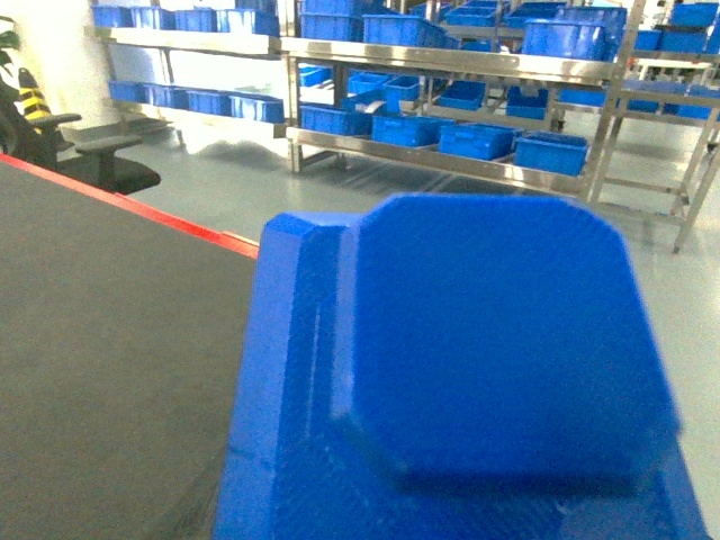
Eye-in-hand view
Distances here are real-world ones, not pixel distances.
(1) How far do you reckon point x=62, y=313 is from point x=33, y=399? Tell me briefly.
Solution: Around 13cm.
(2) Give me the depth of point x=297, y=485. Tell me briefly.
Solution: Estimated at 6cm.
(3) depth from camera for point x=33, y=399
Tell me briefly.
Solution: It's roughly 36cm from the lens.
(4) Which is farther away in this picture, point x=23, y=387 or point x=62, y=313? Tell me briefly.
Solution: Point x=62, y=313, I'd say.
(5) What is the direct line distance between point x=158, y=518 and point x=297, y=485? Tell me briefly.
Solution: roughly 28cm
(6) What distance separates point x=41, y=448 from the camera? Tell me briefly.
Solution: Somewhere near 32cm.
